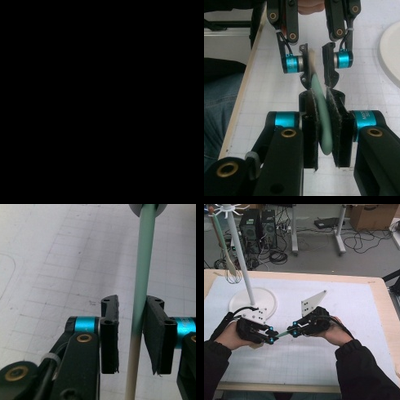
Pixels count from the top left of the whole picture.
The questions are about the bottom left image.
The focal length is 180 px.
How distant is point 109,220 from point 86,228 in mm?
43

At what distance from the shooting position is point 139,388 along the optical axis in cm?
17.0

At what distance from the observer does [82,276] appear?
23.5 cm

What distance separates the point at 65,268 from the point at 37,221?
0.355ft

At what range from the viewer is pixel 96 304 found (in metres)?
0.22

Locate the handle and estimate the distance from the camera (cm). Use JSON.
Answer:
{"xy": [141, 302], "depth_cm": 9.4}

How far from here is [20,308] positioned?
0.711 ft

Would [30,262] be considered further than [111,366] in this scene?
Yes

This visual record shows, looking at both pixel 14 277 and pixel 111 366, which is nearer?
pixel 111 366

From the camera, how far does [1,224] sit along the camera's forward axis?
0.29 meters

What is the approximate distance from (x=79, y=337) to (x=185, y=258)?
23.3 centimetres

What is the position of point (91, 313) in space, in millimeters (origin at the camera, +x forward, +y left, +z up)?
(209, 8, -14)

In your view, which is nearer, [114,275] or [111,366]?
[111,366]

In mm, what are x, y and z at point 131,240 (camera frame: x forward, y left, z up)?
(264, -50, 93)

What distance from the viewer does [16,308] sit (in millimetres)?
216

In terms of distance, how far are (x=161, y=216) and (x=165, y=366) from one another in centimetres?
28.5

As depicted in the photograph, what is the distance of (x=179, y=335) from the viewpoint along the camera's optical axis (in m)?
0.07

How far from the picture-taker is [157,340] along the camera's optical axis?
0.257 ft
